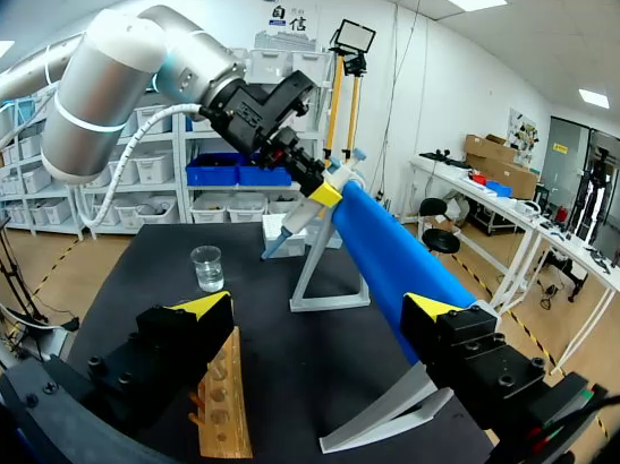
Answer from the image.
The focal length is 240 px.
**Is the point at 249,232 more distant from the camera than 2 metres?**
Nope.

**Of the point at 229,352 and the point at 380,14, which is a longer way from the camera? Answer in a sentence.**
When the point at 229,352 and the point at 380,14 are compared by camera distance, the farther is the point at 380,14.

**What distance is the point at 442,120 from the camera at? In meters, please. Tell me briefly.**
The depth of the point at 442,120 is 2.42 metres.

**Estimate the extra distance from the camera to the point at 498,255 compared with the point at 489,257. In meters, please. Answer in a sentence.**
The depth of the point at 498,255 minus the depth of the point at 489,257 comes out to 0.36 metres.

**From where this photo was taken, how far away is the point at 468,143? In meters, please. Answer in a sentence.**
Seen from the camera, the point at 468,143 lies at a depth of 2.46 metres.

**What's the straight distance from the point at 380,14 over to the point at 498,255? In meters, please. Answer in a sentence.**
The estimated distance from the point at 498,255 to the point at 380,14 is 3.00 metres.

